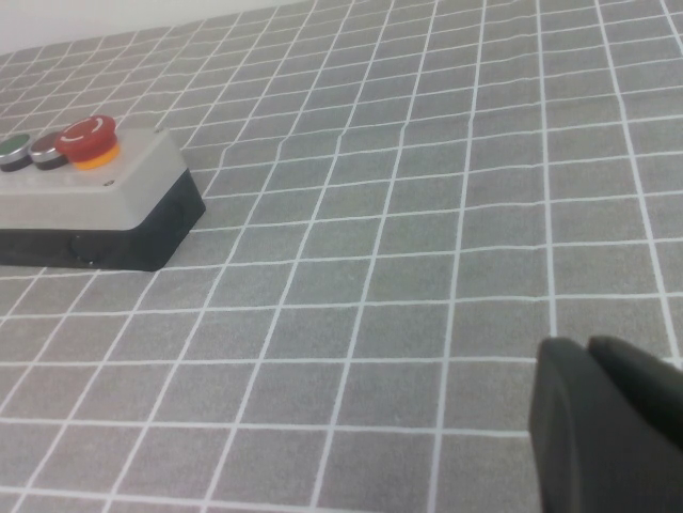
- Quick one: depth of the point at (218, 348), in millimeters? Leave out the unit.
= 337
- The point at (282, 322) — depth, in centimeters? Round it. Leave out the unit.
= 34
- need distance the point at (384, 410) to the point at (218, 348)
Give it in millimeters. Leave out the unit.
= 103
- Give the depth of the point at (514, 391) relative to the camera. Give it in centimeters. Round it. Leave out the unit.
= 27
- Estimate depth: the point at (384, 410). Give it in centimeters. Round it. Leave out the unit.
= 28
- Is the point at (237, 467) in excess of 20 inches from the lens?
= no
